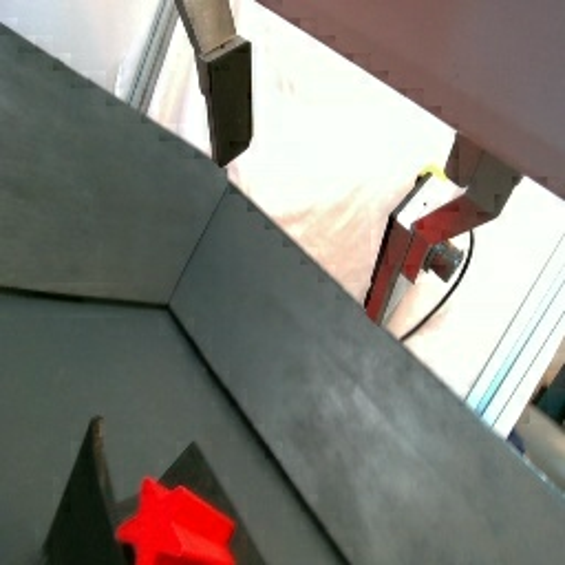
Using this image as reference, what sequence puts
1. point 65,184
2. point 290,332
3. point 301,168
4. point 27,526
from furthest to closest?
point 301,168 → point 290,332 → point 65,184 → point 27,526

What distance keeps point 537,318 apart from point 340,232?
0.293 meters

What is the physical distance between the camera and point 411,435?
0.393 metres

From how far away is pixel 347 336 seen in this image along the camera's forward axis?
0.461m

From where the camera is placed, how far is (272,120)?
2.218ft

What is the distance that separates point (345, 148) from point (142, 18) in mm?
744

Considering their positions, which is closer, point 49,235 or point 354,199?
point 49,235

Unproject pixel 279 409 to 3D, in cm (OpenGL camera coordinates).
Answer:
(0.4, -11.1, -41.1)

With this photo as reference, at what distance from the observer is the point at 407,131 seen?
22.26 inches

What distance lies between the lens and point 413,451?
0.385 m

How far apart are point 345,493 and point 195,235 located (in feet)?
1.166

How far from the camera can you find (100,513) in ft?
0.589

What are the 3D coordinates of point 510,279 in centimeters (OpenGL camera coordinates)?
(33.5, 0.6, -48.7)

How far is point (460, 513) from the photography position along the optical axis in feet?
1.156

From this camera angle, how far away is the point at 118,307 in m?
0.431

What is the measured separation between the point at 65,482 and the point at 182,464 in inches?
3.20

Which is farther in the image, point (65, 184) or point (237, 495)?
point (65, 184)

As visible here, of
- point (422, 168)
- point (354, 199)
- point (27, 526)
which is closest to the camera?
point (27, 526)

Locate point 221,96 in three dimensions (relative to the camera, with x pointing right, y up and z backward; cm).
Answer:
(-2.2, 5.8, -14.1)

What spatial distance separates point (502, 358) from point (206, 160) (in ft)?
1.657

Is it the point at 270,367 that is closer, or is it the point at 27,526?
the point at 27,526

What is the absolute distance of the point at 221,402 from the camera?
0.417 meters

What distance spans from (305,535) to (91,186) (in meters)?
0.379
